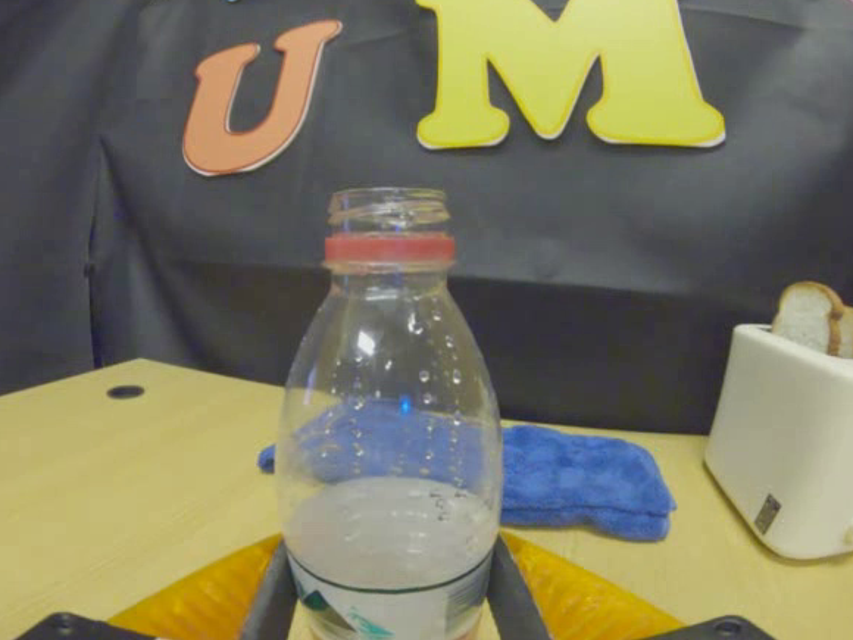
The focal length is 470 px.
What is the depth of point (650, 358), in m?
0.441
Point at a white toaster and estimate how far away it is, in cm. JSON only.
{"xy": [797, 405], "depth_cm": 23.9}
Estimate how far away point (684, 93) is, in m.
0.361
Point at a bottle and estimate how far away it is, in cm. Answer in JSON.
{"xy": [386, 471], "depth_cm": 10.3}
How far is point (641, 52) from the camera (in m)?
0.372
